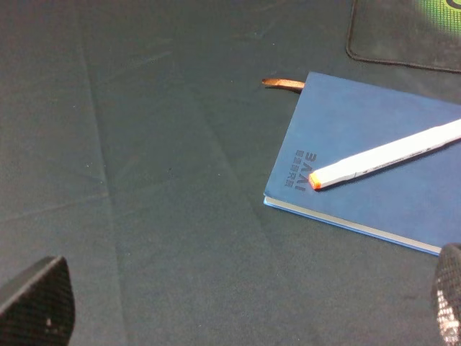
Input: Compute the distance between the fingertips and the pen at 372,160. Roughly is fine.
Output: 286 millimetres
Input: How far would the fingers have to move in a straight line to touch the notebook? Roughly is fine.
Output: 286 millimetres
